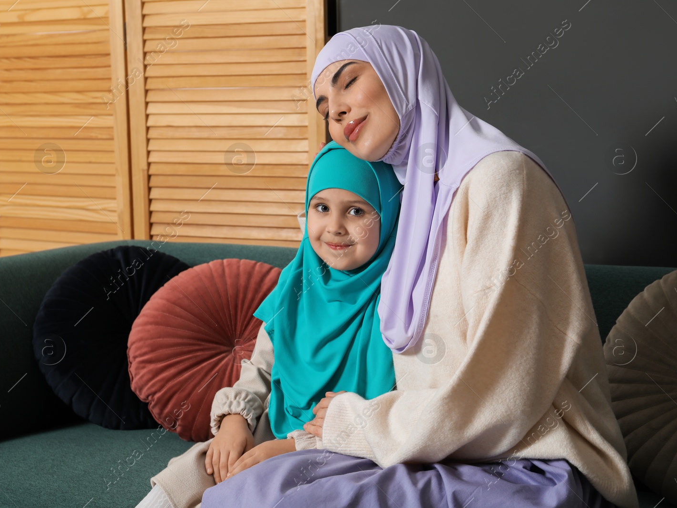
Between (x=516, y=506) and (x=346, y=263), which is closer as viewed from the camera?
(x=516, y=506)

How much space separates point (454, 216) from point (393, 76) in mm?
309

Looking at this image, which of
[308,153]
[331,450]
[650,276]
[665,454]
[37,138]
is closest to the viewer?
[331,450]

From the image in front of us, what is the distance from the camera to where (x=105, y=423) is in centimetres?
185

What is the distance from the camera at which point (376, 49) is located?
124cm

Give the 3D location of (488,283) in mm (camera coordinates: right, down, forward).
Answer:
(251, 48, 1067)

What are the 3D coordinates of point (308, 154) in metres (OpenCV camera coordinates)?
(-0.11, -0.36, 2.34)

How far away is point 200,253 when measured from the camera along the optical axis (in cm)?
224

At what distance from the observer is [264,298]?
6.07 feet

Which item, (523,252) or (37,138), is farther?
(37,138)

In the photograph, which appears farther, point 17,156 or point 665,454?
point 17,156

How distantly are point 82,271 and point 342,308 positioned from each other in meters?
0.97

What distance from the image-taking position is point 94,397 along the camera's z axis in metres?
1.83

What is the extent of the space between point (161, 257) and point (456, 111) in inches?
45.3

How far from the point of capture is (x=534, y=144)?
1.99 metres

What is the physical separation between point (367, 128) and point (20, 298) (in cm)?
126

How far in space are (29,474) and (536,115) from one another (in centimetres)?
172

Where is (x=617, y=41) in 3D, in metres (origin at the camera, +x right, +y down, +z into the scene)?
(0.81, -0.61, 1.85)

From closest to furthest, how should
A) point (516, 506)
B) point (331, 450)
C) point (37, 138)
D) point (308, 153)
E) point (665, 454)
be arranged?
point (516, 506) → point (331, 450) → point (665, 454) → point (308, 153) → point (37, 138)

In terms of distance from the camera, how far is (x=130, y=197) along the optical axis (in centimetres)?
264

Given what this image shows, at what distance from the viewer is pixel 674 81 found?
1.79 meters

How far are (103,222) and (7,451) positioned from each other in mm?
1223

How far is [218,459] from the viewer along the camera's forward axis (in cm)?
130
